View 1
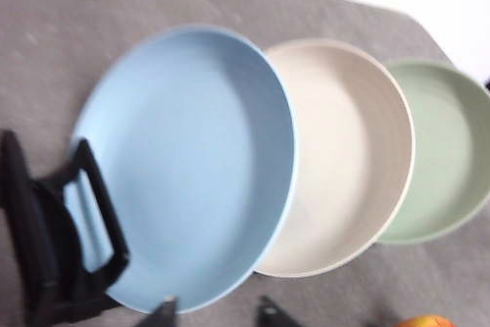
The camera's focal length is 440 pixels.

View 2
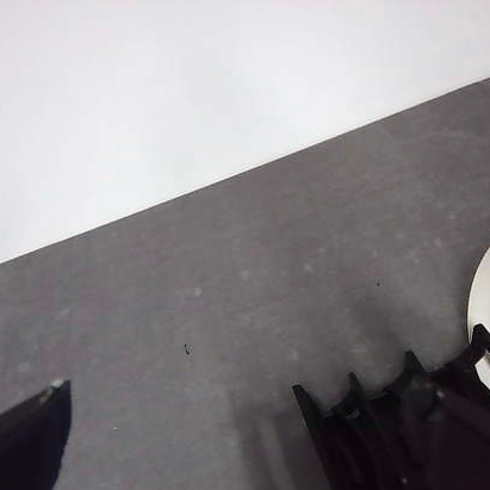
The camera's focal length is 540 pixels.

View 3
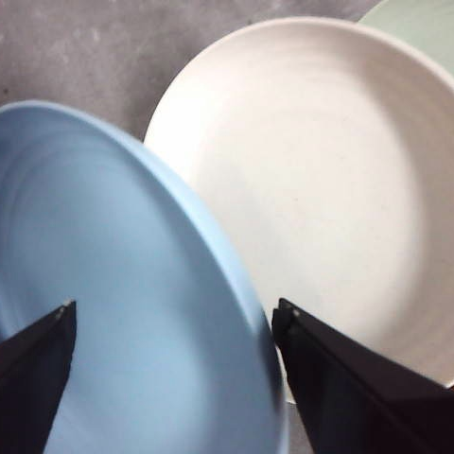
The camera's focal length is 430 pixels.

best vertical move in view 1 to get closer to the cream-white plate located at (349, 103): up
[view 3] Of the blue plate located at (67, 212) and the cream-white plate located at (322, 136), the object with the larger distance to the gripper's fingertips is the cream-white plate.
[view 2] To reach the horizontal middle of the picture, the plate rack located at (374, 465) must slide left.
